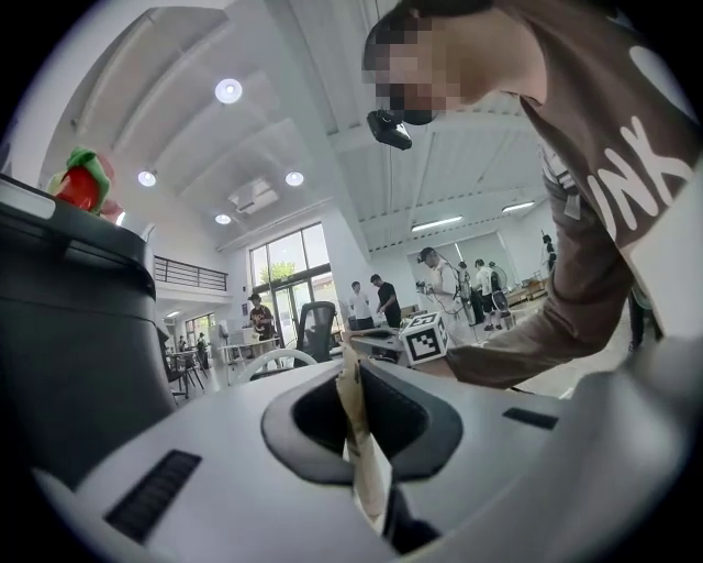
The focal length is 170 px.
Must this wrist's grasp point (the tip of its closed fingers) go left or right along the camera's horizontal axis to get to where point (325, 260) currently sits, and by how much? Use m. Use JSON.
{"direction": "left", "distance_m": 0.927}

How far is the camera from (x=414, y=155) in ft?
6.029

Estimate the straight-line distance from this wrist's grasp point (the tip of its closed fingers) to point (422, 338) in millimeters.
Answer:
223

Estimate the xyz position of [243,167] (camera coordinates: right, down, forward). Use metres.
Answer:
(-3.289, -3.307, 3.786)

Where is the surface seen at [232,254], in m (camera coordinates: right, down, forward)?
(-4.860, -1.019, 5.663)

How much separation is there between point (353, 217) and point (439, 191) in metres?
1.710

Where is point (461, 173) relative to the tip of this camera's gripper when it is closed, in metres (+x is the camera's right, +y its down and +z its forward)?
(1.780, -1.860, 2.130)

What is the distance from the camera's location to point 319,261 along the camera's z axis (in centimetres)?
508.1

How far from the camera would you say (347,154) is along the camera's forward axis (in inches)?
65.03

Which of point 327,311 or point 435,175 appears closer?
point 327,311

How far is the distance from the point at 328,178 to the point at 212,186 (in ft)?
16.524

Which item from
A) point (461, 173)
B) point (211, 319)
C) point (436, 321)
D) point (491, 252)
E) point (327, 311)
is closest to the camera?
point (436, 321)

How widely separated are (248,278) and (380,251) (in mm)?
4702

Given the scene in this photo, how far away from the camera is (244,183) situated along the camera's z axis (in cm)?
426.9

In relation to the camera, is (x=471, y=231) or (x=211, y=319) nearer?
(x=471, y=231)

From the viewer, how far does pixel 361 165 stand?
187.2 centimetres

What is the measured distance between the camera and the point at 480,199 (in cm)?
294.1

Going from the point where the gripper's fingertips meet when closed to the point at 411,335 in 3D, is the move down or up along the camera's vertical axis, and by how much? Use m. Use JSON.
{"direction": "down", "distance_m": 0.052}

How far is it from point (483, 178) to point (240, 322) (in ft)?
25.745

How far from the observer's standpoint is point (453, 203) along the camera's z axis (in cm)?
300.6

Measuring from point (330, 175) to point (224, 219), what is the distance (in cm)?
494.2

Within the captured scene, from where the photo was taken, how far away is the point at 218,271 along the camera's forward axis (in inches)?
202.70

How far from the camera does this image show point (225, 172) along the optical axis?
12.056ft

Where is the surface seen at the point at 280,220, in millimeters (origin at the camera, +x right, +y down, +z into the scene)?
(-2482, -1987, 5075)

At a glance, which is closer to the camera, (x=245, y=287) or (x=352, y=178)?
(x=352, y=178)

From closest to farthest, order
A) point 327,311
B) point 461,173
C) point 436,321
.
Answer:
point 436,321
point 327,311
point 461,173

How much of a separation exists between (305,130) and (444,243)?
4321mm
